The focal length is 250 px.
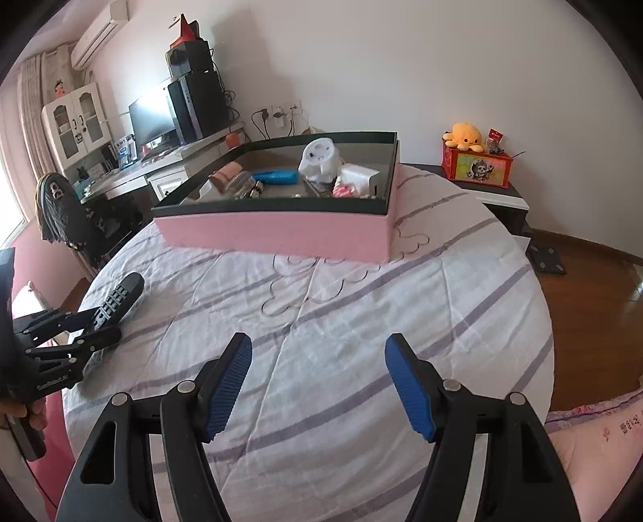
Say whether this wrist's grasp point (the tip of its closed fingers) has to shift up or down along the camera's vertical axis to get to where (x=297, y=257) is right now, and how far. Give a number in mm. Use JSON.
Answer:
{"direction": "up", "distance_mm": 52}

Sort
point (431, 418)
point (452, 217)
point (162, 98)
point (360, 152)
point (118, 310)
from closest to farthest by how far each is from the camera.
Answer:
point (431, 418), point (118, 310), point (452, 217), point (360, 152), point (162, 98)

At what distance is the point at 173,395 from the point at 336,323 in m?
0.117

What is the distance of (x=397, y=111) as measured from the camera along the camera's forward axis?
982 millimetres

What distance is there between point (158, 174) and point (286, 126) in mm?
720

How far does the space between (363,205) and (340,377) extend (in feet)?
0.389

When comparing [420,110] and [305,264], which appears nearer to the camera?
[305,264]

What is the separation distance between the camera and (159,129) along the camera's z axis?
1164 mm

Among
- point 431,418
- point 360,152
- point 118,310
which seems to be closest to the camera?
point 431,418

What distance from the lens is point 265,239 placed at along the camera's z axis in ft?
0.741

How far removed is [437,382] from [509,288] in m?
0.138

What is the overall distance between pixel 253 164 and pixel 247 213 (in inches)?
10.48

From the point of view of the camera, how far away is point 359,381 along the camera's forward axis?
13.1cm

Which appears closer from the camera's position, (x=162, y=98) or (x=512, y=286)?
(x=512, y=286)

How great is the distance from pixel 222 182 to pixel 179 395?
1.056 ft

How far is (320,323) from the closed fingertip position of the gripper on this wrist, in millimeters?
38

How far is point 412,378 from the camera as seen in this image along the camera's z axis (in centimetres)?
8.1

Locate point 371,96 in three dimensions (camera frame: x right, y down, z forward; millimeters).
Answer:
(266, -877, 962)

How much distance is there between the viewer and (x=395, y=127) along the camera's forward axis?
3.431 feet

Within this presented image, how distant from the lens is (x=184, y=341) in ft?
0.565

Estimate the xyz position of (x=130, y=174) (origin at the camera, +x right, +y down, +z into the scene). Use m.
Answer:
(-1.024, -0.553, 0.992)

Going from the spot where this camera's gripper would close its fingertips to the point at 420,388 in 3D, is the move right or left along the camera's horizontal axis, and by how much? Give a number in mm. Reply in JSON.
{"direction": "right", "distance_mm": 34}

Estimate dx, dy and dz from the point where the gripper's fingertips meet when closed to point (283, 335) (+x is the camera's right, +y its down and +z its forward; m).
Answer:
(-0.024, 0.005, 0.035)

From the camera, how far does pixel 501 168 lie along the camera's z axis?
821 millimetres

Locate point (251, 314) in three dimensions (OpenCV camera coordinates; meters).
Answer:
(-0.050, 0.030, 0.184)

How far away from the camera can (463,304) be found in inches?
6.04
